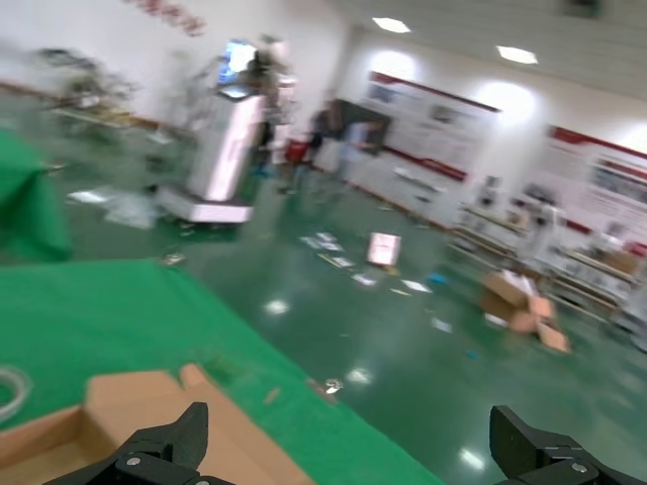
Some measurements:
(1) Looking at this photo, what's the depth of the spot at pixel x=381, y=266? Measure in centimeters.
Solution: 421.6 cm.
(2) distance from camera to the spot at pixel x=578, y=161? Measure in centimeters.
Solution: 546.5 cm.
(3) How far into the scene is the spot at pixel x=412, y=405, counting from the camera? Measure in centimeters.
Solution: 216.4 cm.
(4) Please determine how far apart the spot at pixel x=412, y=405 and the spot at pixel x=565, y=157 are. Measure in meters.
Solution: 4.926 m.
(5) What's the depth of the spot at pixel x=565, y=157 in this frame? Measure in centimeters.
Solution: 553.1 cm.
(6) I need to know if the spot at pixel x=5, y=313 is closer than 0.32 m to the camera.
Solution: No.
